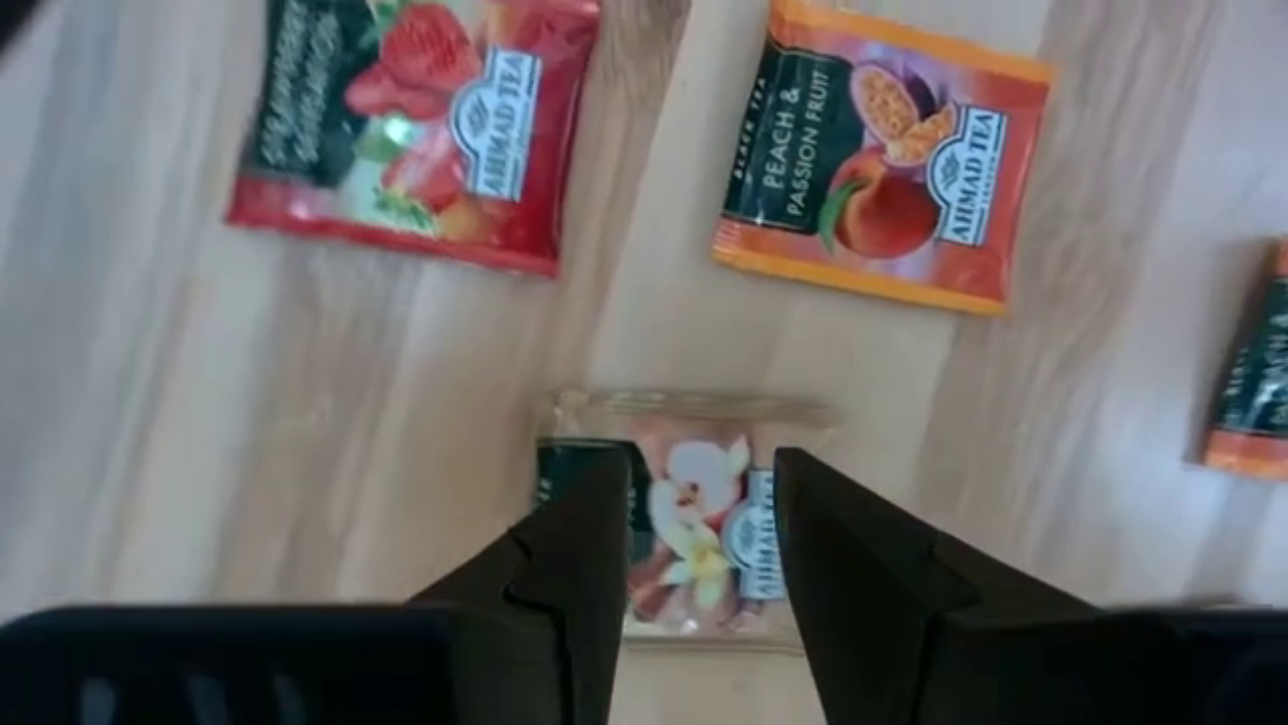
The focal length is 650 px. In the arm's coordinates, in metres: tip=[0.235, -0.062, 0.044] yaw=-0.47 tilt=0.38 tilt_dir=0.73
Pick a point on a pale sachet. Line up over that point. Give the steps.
Pale sachet: pixel (693, 548)
Going straight down, the gripper lands at: (659, 446)
Offset right in the picture ≈ 0.009 m
Offset up in the picture ≈ -0.026 m
Picture right, in the arm's axes = (cos(yaw), sin(yaw)) = (cos(-0.47), sin(-0.47)) = (0.892, -0.453)
Picture up, in the arm's axes = (-sin(yaw), cos(yaw)) = (0.453, 0.892)
Move = offset right * picture right + offset up * picture up = 0.009 * (0.892, -0.453) + (-0.026) * (0.453, 0.892) = (-0.004, -0.027) m
New position = tip + move = (0.235, -0.062) + (-0.004, -0.027) = (0.231, -0.089) m
Length of the move = sqrt((-0.004)^2 + (-0.027)^2) = 0.027 m
Already lined up (within 0.02 m)? 0.027 >= 0.02, so no
